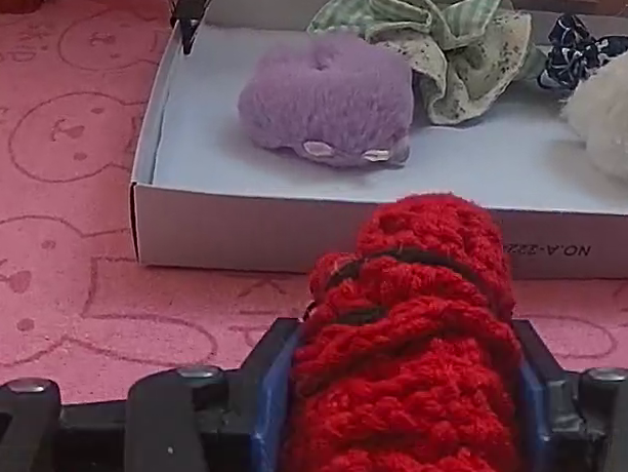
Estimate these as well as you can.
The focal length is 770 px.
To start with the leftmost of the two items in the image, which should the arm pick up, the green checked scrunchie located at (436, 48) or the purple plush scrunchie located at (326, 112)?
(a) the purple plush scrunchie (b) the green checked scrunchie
a
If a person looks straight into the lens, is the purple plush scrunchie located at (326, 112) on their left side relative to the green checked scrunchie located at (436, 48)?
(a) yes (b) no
b
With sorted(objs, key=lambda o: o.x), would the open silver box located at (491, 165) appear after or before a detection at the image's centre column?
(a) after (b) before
a
